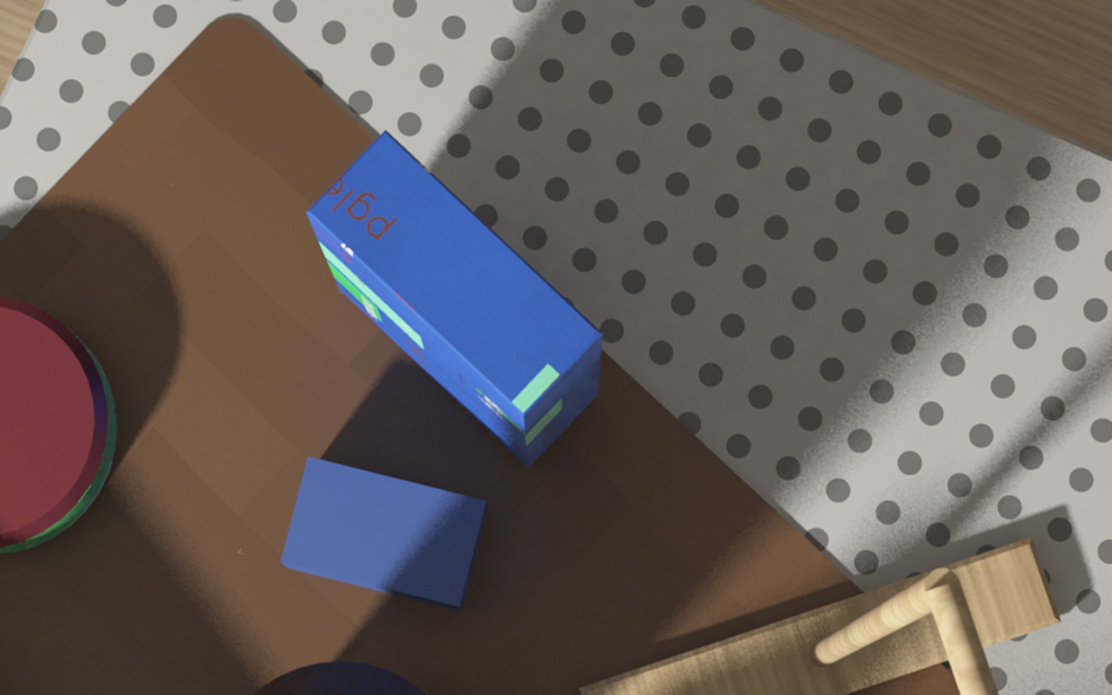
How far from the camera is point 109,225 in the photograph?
4.386 ft

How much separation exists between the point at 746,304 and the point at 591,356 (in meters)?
0.162

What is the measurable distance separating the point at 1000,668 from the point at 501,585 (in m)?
0.170

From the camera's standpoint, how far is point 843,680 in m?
1.307

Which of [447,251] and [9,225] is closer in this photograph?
[447,251]

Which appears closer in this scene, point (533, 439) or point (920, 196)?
point (533, 439)

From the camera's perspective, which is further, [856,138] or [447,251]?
[856,138]

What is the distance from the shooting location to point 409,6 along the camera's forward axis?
1.347 m

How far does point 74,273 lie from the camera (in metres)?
1.335

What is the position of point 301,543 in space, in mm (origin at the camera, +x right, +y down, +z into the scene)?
(-84, 64, 1289)

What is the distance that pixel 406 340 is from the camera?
4.197 feet

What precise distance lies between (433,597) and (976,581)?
182 mm

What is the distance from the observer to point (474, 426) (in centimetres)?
132.9

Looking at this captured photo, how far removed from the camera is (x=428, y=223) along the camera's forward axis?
1.156 meters

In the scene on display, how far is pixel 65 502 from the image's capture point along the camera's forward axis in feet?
4.239

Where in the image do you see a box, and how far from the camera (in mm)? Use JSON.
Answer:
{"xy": [458, 298], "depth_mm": 1154}

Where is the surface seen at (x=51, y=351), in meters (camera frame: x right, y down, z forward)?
(-0.167, 0.001, 1.297)

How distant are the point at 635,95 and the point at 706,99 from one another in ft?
0.080
